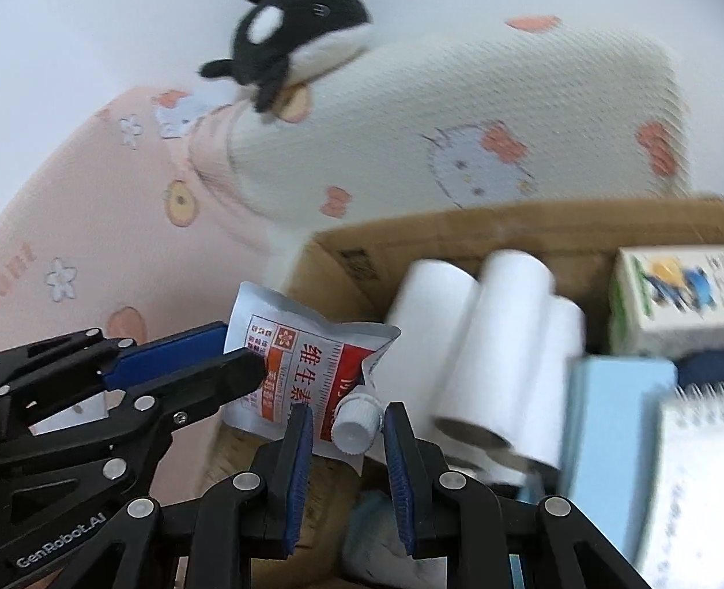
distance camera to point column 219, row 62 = 36.9cm
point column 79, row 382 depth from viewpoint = 10.4cm
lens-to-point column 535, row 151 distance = 30.8cm
